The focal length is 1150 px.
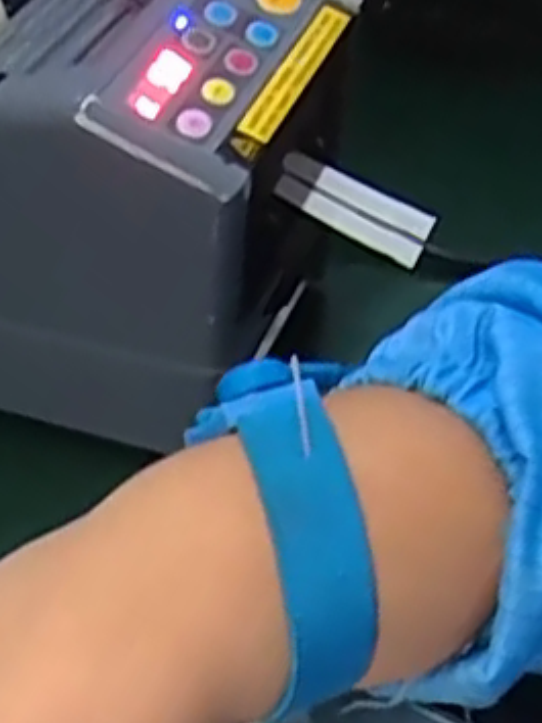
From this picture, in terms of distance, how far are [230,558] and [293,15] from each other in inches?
8.22

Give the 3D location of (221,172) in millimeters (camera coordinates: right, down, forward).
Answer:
(-13, -51, 311)

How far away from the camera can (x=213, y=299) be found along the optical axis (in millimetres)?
338

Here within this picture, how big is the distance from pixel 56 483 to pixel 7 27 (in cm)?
15.1

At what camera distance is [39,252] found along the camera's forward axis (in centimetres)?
35.0

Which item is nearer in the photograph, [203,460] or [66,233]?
[203,460]

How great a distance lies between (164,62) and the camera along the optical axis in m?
0.328

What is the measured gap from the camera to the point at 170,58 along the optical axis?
1.081ft

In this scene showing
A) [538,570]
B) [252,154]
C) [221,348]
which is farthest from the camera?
[221,348]

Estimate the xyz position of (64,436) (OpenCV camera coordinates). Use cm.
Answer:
(-7.3, 2.6, 39.9)

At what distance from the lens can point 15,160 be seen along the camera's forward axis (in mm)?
332

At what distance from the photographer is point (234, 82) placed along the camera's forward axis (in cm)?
33.1

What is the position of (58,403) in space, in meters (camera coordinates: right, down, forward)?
(-0.073, 0.014, 0.390)

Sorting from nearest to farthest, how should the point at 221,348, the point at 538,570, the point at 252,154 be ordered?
the point at 538,570 < the point at 252,154 < the point at 221,348

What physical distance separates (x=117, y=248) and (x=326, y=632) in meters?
0.160

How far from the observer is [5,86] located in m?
0.325

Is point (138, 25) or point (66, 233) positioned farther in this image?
point (138, 25)

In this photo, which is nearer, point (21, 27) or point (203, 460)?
point (203, 460)

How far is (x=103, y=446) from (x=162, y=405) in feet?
0.122

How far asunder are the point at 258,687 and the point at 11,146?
185 mm

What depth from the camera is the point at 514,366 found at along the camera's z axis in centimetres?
23.7

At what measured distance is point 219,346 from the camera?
35.0 cm

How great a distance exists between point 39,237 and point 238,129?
72mm
